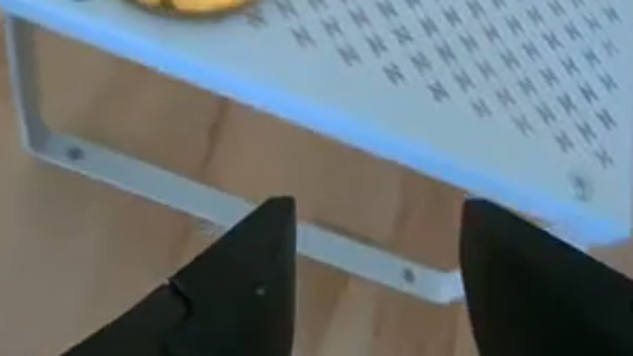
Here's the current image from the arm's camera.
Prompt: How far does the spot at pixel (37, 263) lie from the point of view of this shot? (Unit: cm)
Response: Around 31.1 cm

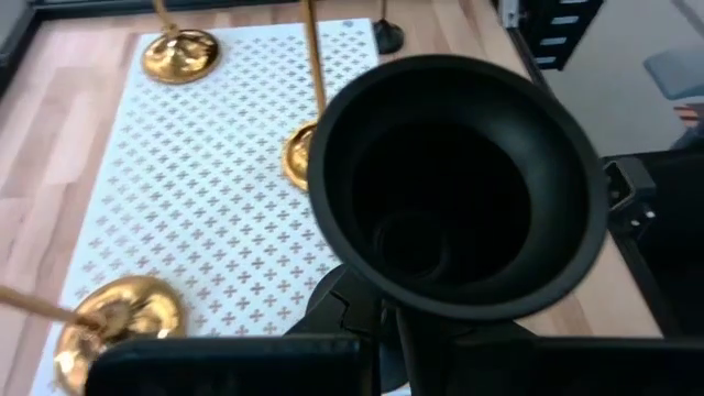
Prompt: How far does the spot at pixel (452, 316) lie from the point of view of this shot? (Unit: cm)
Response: Around 6.1 cm

